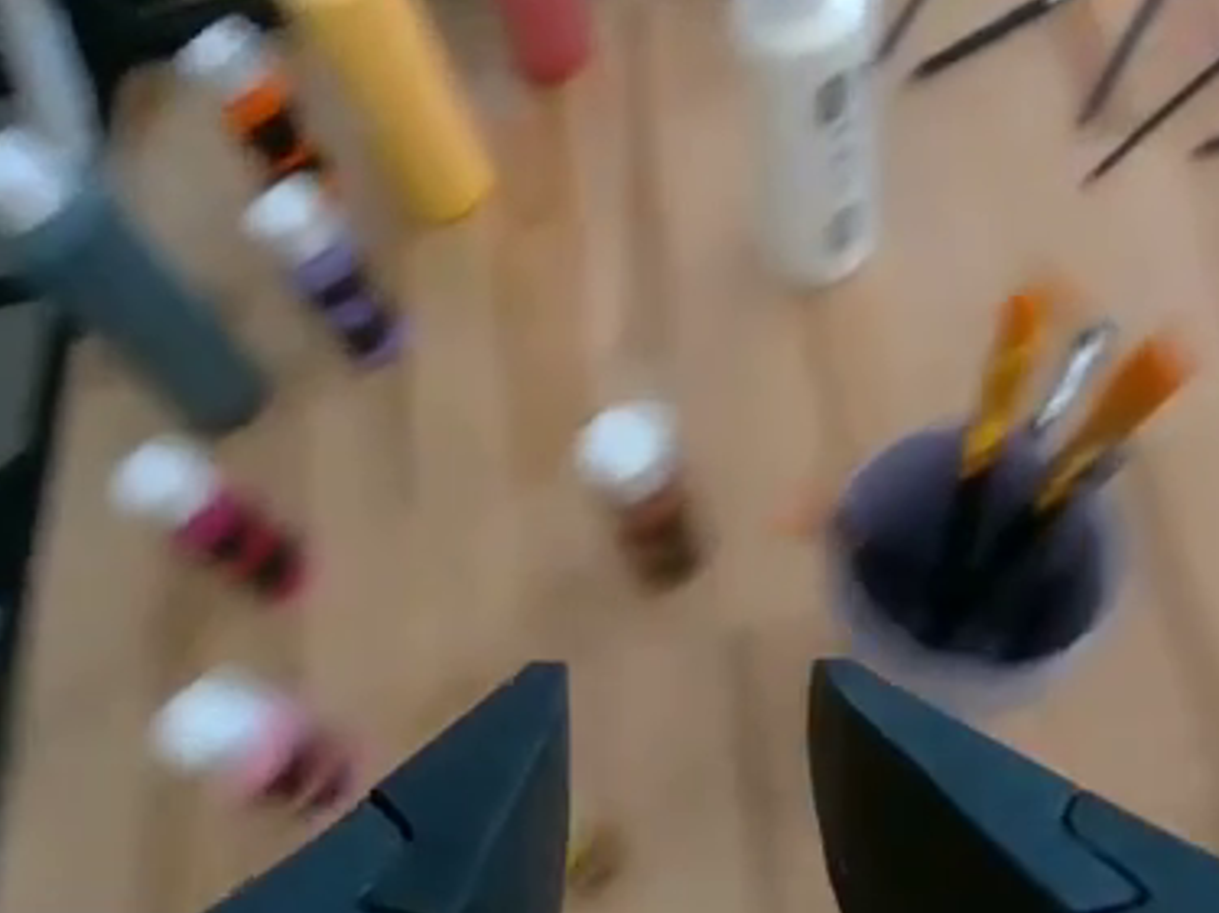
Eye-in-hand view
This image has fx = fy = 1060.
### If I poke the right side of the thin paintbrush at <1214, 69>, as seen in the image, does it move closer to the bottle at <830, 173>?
Yes.

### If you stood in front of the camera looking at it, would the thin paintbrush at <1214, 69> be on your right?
No.

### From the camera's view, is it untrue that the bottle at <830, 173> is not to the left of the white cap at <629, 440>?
No.

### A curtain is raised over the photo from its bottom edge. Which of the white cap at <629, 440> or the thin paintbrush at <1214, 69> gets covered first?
The white cap.

